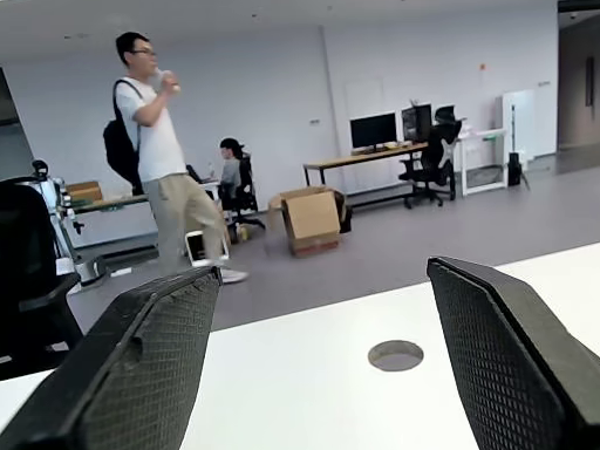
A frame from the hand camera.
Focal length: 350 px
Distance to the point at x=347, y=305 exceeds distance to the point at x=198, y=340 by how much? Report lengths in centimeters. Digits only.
39
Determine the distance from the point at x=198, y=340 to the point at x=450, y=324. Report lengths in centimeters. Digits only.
6
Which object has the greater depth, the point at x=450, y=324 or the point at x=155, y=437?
point at x=450, y=324
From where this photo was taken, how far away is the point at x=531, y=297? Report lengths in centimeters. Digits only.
7
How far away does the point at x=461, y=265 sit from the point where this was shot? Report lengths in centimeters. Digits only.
8
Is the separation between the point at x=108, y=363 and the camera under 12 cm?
yes
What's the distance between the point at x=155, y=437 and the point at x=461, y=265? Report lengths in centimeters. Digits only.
7
